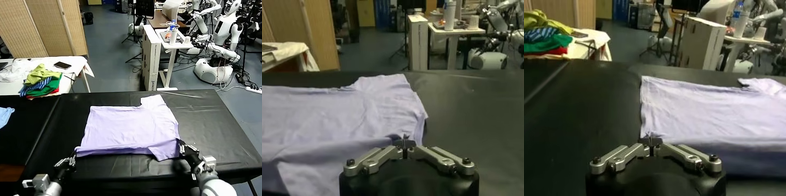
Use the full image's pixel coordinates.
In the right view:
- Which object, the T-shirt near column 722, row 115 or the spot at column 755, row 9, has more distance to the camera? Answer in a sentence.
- My answer is the spot at column 755, row 9.
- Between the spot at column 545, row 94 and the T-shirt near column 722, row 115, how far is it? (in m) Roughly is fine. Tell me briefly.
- About 0.4 meters, straight-line.
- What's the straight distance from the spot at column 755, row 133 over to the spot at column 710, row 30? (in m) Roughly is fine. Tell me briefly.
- About 1.1 meters.
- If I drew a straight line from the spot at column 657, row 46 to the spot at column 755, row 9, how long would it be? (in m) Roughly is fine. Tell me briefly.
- Best guess: 1.6 meters.
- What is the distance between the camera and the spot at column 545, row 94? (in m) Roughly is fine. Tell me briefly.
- Around 0.4 meters.
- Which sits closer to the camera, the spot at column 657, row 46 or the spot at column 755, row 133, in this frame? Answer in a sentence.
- The spot at column 755, row 133 is closer to the camera.
